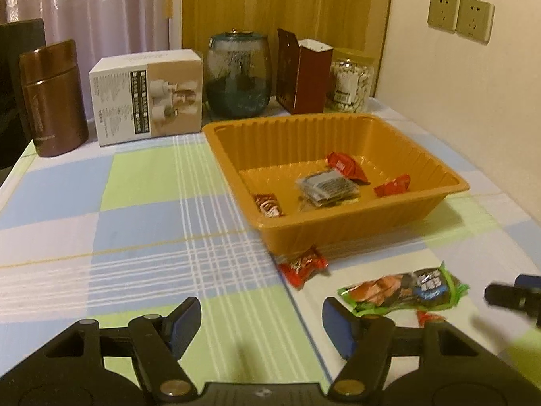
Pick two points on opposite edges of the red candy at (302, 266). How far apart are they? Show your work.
Physical size: about 3.8 cm
Opposite edges: (286, 279), (320, 254)
Apparent size = sqrt((320 - 286)^2 + (279 - 254)^2) = 42 px
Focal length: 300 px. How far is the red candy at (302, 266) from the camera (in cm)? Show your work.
Distance = focal length * physical size / apparent size = 300 * 3.8 / 42 = 27.1 cm
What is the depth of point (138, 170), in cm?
38.4
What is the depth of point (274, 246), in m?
0.27
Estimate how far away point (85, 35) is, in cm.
96.3
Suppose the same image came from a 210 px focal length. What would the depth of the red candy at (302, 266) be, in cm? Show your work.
Distance = focal length * physical size / apparent size = 210 * 3.8 / 42 = 19.0 cm
